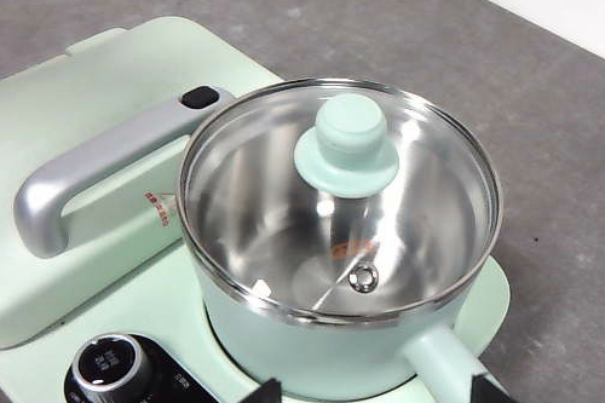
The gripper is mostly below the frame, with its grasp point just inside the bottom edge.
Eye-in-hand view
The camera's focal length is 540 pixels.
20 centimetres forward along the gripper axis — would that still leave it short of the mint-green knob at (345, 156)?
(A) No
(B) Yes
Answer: A
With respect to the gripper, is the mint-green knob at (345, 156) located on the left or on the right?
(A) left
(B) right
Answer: A
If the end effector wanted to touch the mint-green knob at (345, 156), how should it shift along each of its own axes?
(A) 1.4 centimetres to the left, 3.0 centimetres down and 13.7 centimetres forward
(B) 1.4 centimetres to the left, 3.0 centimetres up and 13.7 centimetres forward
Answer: B
